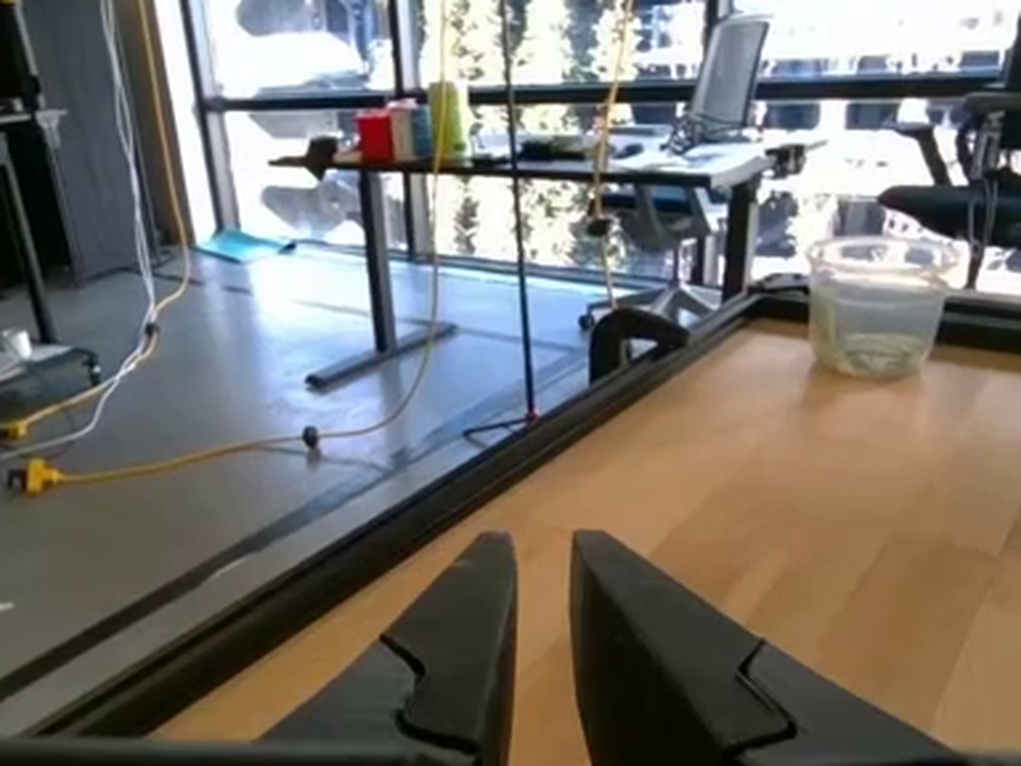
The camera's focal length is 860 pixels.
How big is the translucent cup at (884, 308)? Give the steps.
True span ≈ 10.7 cm
Edges: (884, 239), (884, 377)
Apparent span = 377 − 239 = 138 px
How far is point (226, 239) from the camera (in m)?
4.753
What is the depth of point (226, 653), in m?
0.380
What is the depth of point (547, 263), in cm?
366.9
